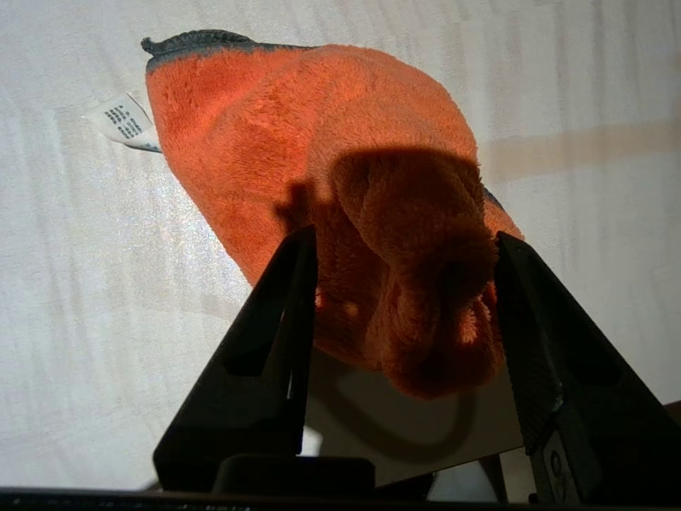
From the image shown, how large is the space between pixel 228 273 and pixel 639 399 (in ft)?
0.523

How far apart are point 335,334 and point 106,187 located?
0.118m

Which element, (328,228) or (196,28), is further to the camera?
(196,28)

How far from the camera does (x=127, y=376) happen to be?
0.202 meters

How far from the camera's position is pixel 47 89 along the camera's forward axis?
0.189 metres

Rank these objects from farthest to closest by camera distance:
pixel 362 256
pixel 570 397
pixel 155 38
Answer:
pixel 155 38 → pixel 362 256 → pixel 570 397

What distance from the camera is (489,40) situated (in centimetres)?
19.9

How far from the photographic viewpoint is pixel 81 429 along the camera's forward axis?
20.4cm

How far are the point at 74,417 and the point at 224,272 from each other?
0.298 ft

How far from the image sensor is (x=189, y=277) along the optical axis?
0.656 feet

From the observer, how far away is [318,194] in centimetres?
14.1

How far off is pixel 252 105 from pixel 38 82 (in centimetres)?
10.6

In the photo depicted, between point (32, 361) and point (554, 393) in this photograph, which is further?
point (32, 361)

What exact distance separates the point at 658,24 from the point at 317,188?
0.611 ft

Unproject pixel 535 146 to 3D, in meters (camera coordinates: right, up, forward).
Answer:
(0.088, 0.049, 0.205)

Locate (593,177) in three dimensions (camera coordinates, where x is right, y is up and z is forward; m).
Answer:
(0.118, 0.036, 0.208)

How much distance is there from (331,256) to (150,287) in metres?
0.097

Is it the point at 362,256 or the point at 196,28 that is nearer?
the point at 362,256

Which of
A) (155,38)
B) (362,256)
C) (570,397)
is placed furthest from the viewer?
(155,38)

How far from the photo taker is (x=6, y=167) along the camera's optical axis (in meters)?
0.191

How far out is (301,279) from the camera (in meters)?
0.114

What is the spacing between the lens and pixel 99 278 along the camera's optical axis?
0.198 m

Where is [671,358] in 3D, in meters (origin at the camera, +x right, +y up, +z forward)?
(0.165, -0.051, 0.219)
